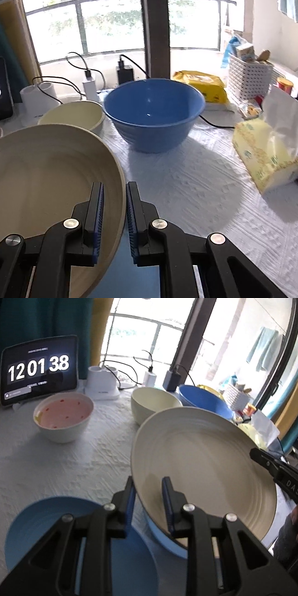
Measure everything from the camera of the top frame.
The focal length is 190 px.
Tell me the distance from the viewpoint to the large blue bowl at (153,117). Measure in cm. It's roughly 37.8 centimetres from the lens.
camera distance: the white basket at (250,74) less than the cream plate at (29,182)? No
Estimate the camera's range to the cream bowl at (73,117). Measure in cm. I'd estimate 34.3 centimetres.
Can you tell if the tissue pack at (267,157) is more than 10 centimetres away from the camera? Yes
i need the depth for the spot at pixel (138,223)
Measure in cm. Maybe 7.9 centimetres.
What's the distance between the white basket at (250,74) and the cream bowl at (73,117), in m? I'd say 0.413 metres.
